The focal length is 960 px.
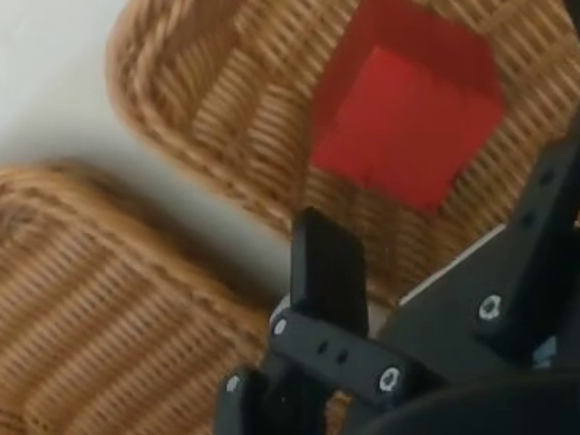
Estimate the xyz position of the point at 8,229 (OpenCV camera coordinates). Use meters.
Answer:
(-0.118, 0.005, 0.412)

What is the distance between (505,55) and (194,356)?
20.1cm

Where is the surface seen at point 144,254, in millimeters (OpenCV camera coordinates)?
(-53, 14, 353)

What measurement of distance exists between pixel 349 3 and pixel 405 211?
83 mm

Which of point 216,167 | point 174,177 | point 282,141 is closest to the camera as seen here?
point 216,167

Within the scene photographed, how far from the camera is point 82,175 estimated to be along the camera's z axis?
0.410m

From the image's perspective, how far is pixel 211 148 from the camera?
0.327 m

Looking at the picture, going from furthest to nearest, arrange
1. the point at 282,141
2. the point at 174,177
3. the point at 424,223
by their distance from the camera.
1. the point at 174,177
2. the point at 424,223
3. the point at 282,141

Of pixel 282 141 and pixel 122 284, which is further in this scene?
pixel 122 284

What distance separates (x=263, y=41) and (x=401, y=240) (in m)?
0.091

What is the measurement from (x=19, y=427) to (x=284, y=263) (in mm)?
161

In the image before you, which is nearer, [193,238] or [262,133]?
[262,133]

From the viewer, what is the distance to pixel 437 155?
0.320 meters

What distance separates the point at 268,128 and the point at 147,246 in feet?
0.203

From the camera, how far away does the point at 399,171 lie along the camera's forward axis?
324mm

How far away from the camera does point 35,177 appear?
33.9 cm

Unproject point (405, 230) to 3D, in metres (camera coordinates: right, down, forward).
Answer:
(0.045, 0.005, 0.370)

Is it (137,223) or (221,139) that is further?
(137,223)

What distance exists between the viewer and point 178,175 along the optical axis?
0.407m

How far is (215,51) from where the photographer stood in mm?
334

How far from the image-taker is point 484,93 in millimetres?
311

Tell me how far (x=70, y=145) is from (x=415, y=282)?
0.153 meters

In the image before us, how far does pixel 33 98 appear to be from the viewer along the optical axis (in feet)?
1.280
